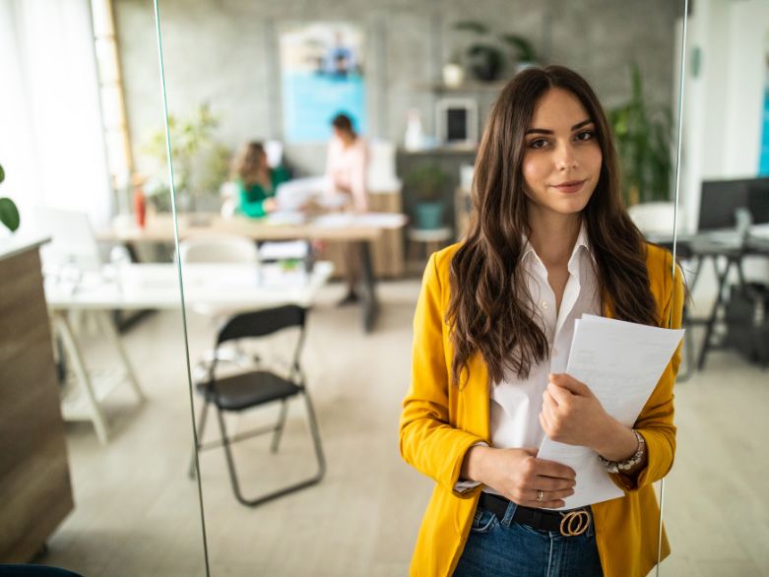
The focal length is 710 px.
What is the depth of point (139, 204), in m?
2.408
